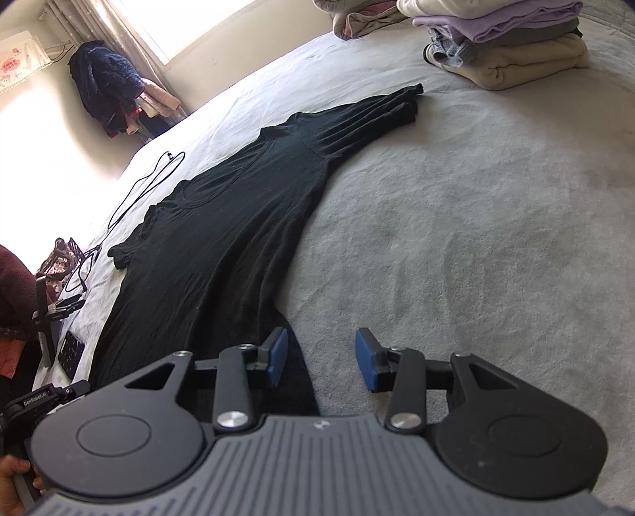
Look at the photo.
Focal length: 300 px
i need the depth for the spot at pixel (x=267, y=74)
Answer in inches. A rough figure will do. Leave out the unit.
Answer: 37
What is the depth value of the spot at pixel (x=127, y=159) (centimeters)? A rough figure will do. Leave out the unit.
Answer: 212
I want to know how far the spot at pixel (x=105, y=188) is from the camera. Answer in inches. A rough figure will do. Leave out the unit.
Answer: 73
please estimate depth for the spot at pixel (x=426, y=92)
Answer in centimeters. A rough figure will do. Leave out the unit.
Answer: 30
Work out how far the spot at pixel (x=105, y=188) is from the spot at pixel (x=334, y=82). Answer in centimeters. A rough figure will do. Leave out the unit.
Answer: 225
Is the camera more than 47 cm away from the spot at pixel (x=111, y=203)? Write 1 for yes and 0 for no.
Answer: 1
